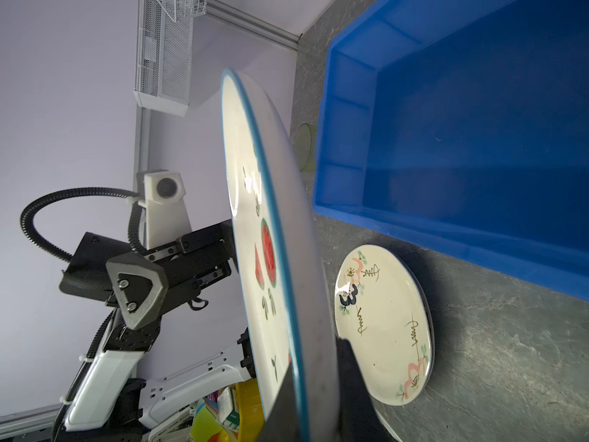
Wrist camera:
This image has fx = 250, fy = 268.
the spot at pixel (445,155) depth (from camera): 27.8 cm
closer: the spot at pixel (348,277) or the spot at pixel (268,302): the spot at pixel (268,302)
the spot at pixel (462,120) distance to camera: 26.0 cm
